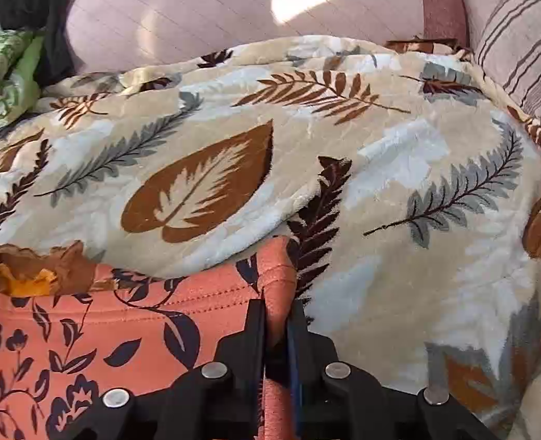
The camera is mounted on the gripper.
- distance camera to point (302, 154): 31 cm.
- dist point (159, 183) to point (338, 236): 18 cm.
- distance from camera to point (159, 183): 31 cm.
- camera-to-point (226, 37) distance: 43 cm.
- point (221, 157) observed depth: 32 cm.
- measured distance point (128, 113) to point (226, 37): 19 cm.
- point (458, 23) vs point (338, 236) nearer: Point (338, 236).
- line length point (458, 23) to point (221, 157): 45 cm.
